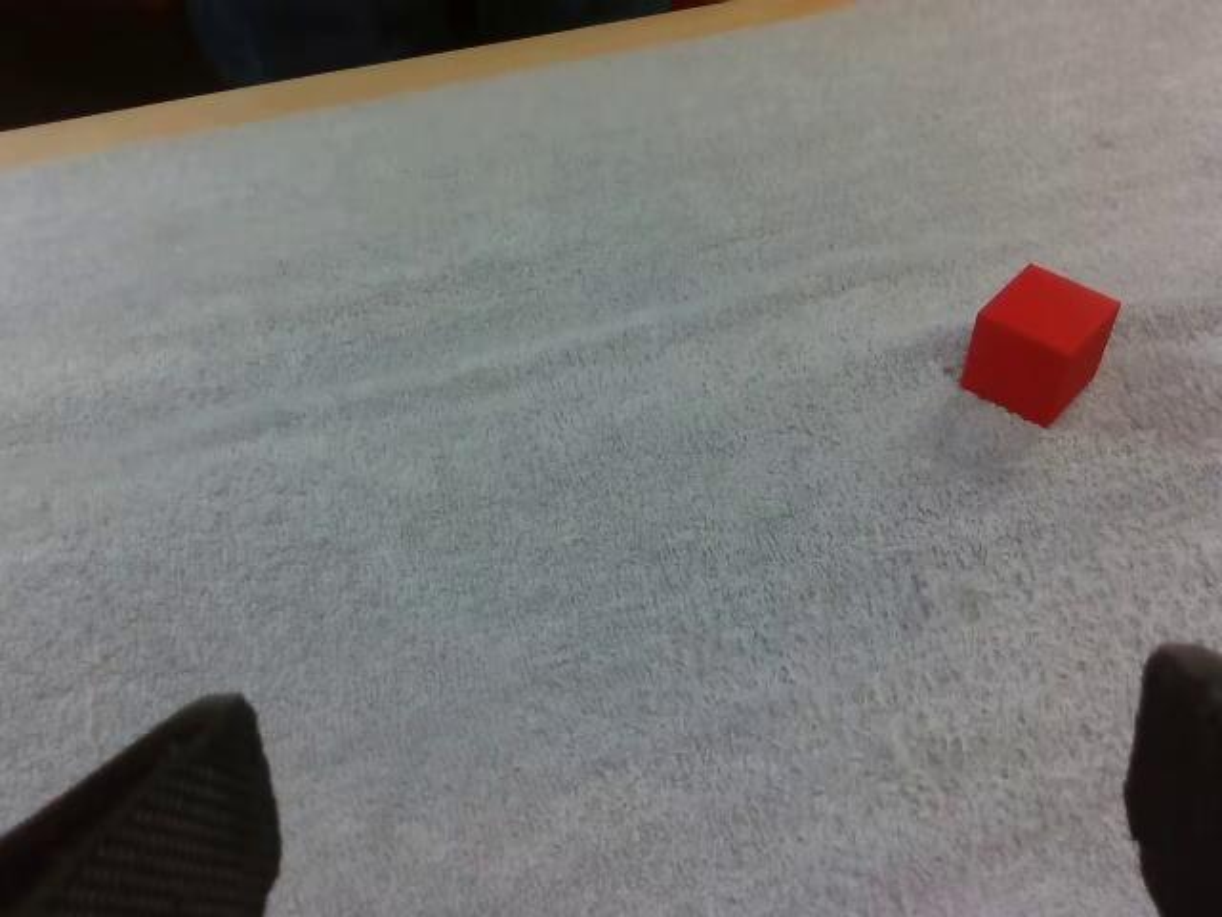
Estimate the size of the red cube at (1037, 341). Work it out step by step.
Actual span: about 5.5 cm
Opposite edges: (1008, 409), (1066, 277)
Span in the image = sqrt((1066 - 1008)^2 + (409 - 277)^2) = 144 px
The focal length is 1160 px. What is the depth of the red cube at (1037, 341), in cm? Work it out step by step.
Depth = focal length * actual span / span in the image = 1160 * 5.5 / 144 = 44.3 cm
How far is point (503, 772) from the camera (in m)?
0.363
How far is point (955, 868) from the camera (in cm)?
33.3
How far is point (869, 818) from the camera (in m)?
0.345
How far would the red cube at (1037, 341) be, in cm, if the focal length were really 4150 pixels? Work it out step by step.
Depth = focal length * actual span / span in the image = 4150 * 5.5 / 144 = 158.5 cm
